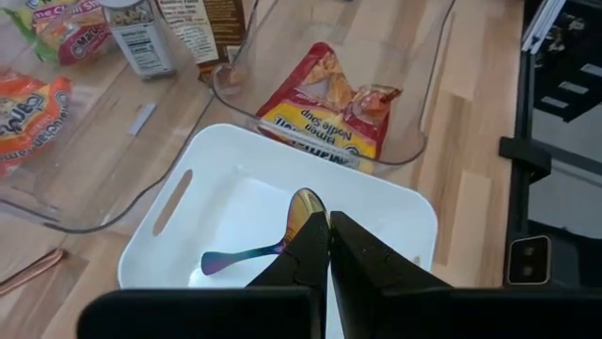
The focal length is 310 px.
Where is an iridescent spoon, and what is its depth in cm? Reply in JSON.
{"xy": [212, 259], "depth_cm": 26.8}
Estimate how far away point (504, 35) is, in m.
0.435
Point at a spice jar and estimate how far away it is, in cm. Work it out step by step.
Pixel: (130, 15)
Edge pixels: (118, 44), (160, 26)
Size in the image = sqrt((160 - 118)**2 + (44 - 26)**2) = 46 px
Physical size ~ 4.4 cm
Depth = focal length * physical size / size in the image = 310 * 4.4 / 46 = 29.7 cm
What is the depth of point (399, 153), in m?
0.339
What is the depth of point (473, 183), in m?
0.333
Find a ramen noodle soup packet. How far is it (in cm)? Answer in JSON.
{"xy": [340, 114], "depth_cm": 27.8}
